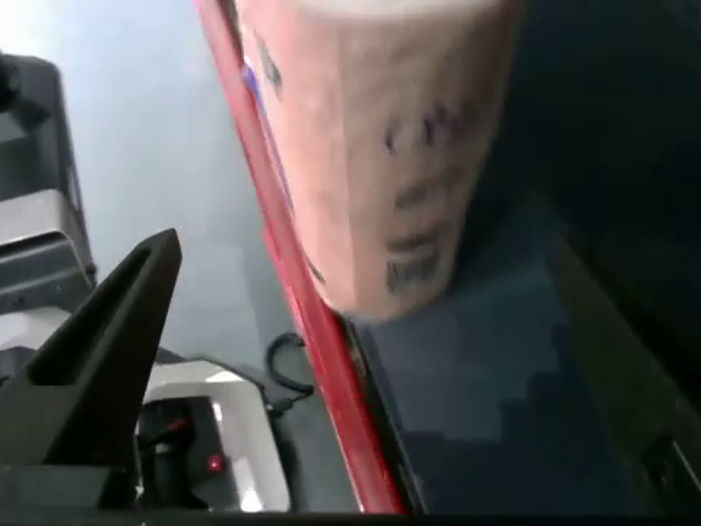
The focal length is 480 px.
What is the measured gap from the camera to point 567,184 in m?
0.291

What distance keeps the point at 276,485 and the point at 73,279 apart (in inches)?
24.74

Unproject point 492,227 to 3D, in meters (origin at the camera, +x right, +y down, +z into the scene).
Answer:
(0.083, -0.021, 0.284)

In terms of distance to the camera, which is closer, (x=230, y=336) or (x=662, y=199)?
(x=662, y=199)

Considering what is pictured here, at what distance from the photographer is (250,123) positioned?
345 mm

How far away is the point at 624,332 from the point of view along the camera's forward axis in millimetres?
94

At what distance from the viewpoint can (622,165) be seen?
0.292 m

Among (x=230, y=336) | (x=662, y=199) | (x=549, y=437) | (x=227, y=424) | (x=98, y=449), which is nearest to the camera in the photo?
(x=98, y=449)

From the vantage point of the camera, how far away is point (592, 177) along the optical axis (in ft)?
0.954

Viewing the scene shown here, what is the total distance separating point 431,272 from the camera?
231 millimetres

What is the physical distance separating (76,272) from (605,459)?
42.8 cm

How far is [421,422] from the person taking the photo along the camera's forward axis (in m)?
0.240

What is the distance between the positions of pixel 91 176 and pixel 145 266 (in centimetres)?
126.7

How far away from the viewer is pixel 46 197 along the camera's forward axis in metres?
0.436

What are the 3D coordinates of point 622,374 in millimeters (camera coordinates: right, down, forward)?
(52, 22, 95)

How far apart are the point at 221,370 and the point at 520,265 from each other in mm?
861

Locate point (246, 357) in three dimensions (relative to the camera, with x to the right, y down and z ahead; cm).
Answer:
(-24.4, 22.2, 113.0)

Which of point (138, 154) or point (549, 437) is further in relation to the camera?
point (138, 154)

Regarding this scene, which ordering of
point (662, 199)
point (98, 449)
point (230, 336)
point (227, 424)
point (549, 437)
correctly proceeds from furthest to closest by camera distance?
point (230, 336)
point (227, 424)
point (662, 199)
point (549, 437)
point (98, 449)

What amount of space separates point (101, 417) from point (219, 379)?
3.202ft

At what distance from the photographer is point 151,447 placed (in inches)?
37.81

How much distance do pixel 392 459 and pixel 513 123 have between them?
0.715 feet

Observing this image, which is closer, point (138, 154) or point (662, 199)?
point (662, 199)
